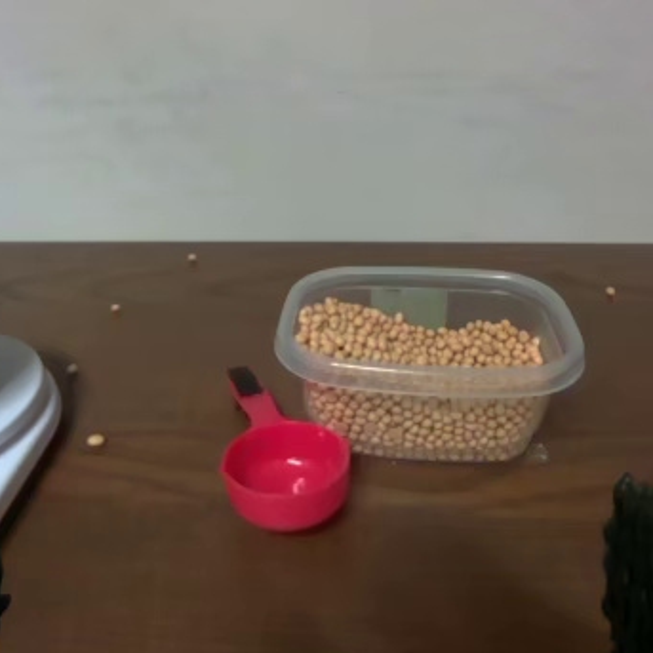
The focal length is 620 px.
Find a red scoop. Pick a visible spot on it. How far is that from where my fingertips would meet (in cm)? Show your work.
Where the fingertips would meet: pixel (283, 566), depth ≈ 9.5 cm
Red scoop: pixel (284, 467), depth ≈ 33.4 cm
Forward = object depth - fingertip depth = 33.4 - 9.5 = 23.9 cm
Right of the fingertips ≈ 0.0 cm
Down from the fingertips ≈ 3.4 cm
Straight-line distance = √(forward² + right² + down²) = √(23.9² + 0.0² + 3.4²) = 24.1 cm
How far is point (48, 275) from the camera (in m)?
0.58
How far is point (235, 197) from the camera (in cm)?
60.6
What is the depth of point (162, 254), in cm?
61.0
